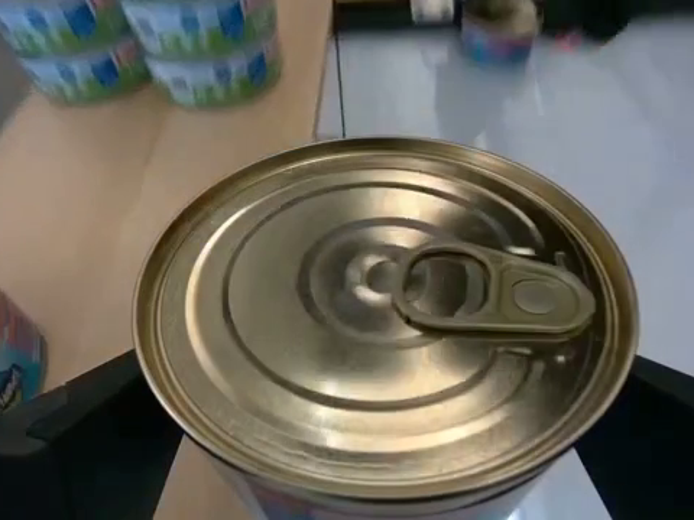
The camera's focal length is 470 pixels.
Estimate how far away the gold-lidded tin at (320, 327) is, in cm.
7.9
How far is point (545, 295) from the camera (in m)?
0.080
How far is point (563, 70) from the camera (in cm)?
51.1
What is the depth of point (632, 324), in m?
0.076
